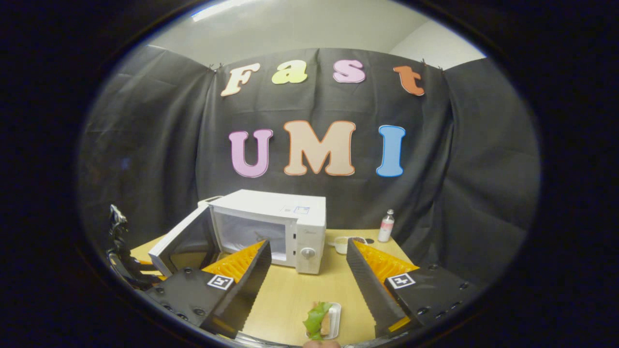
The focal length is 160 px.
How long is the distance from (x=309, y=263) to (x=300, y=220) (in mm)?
192

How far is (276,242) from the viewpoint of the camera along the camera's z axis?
0.596 m

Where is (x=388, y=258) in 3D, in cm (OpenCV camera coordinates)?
(6.3, 7.4, 9.7)

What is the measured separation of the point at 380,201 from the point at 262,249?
829 millimetres

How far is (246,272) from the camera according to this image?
8.3 cm

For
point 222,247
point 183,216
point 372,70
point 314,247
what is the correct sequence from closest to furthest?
point 314,247 → point 222,247 → point 372,70 → point 183,216

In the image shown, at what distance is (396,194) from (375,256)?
82.1cm

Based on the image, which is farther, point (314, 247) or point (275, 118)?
point (275, 118)

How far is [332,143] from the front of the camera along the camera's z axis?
0.799m

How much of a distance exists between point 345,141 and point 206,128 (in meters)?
0.928

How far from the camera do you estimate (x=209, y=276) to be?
63 millimetres

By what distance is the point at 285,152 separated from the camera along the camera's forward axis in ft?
2.741

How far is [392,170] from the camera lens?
30.68 inches

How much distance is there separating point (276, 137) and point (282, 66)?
57.6 centimetres

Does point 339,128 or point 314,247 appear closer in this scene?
point 314,247

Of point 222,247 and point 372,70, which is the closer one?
point 222,247

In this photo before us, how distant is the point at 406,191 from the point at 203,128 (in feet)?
4.580

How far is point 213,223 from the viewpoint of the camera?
477mm

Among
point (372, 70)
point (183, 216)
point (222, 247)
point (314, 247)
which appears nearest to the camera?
point (314, 247)

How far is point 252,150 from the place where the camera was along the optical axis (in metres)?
0.855

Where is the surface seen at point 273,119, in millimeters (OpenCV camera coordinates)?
(-210, -377, 816)

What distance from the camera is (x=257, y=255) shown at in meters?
0.110

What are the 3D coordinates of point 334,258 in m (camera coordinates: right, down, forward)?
(0.104, 0.396, 0.575)
